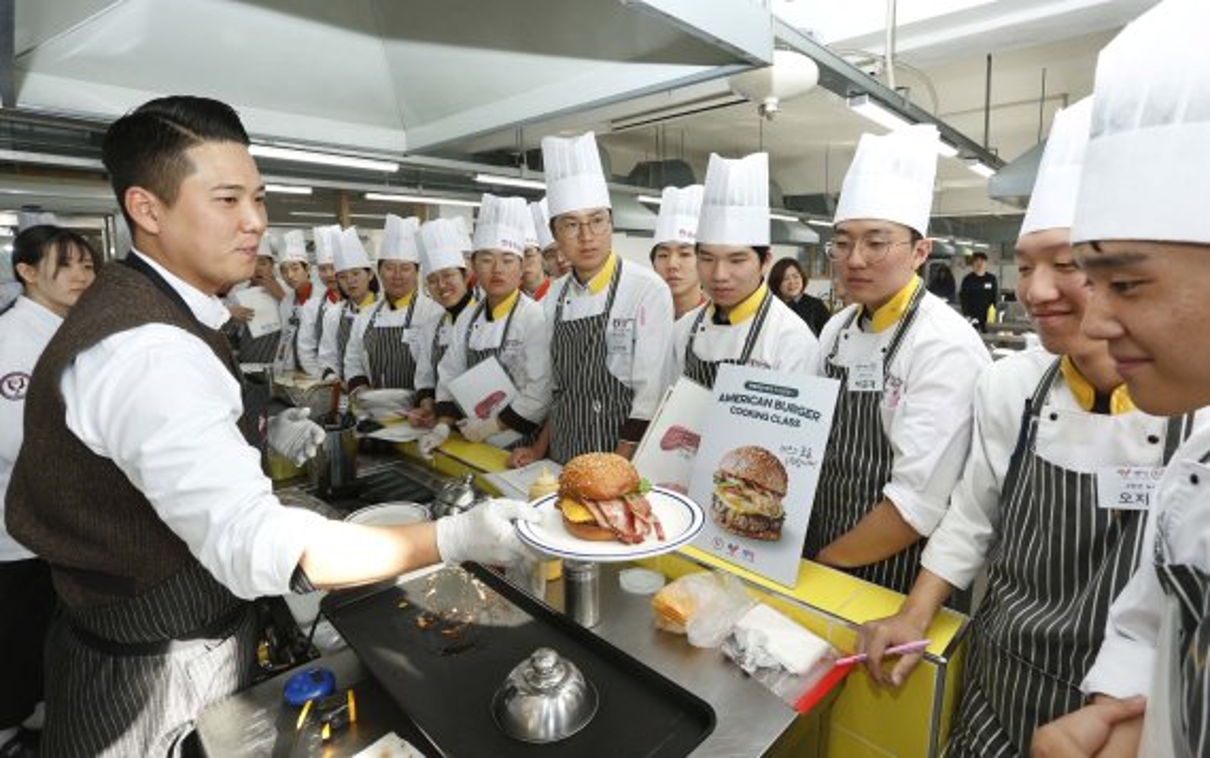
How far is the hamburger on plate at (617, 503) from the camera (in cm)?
137.0
